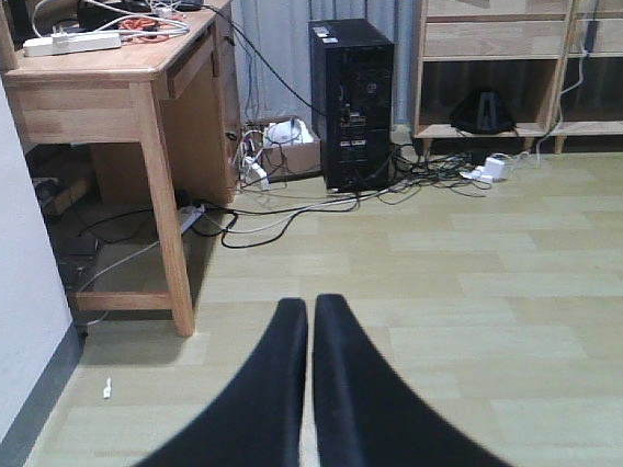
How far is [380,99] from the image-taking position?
2012 mm

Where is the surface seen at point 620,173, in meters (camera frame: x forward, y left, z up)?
(2.287, -1.300, 0.253)

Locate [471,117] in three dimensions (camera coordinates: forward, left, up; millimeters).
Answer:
(2424, -721, 523)

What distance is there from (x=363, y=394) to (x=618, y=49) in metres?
2.582

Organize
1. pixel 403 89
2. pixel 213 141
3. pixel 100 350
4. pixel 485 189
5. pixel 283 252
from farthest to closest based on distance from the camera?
pixel 403 89
pixel 485 189
pixel 213 141
pixel 283 252
pixel 100 350

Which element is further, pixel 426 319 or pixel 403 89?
pixel 403 89

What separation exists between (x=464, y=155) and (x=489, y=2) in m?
0.648

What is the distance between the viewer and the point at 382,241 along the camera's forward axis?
1881mm

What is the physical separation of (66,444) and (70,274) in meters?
0.651

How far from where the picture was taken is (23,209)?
1.159 metres

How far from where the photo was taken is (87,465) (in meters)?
1.163

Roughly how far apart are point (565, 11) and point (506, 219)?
2.952 ft

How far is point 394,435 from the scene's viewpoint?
0.069m

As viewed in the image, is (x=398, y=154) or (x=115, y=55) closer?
(x=115, y=55)

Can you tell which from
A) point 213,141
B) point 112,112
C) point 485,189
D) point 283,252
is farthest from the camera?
point 485,189

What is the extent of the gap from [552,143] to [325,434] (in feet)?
8.805

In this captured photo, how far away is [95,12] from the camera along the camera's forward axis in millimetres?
1391

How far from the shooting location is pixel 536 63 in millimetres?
2405

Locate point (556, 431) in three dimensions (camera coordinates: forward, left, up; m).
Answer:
(1.200, -0.525, -0.423)

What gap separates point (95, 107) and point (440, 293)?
106.5 centimetres

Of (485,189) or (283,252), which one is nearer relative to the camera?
(283,252)

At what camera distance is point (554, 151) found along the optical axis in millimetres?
2485

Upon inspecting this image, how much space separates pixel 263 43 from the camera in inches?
100.77
